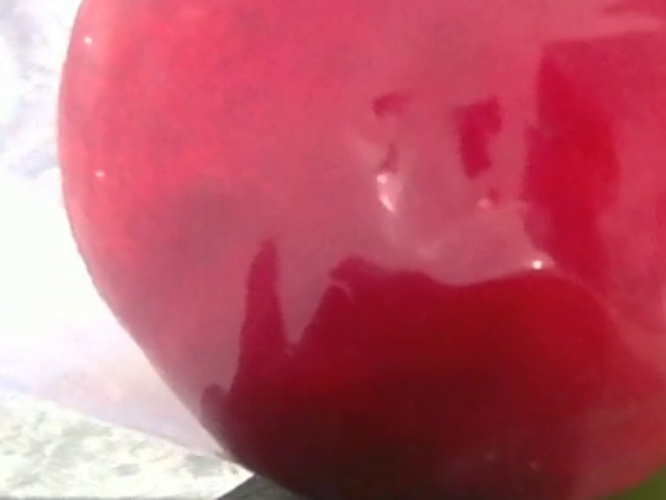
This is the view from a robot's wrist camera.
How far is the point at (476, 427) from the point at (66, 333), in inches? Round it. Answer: Approx. 5 in
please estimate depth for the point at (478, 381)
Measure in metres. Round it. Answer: Approx. 0.07 m
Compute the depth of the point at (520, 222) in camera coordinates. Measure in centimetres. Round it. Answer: Approx. 6 cm
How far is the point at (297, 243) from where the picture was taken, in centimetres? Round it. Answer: Approx. 7 cm
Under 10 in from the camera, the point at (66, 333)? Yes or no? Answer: Yes
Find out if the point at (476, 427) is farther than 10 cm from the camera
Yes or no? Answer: No
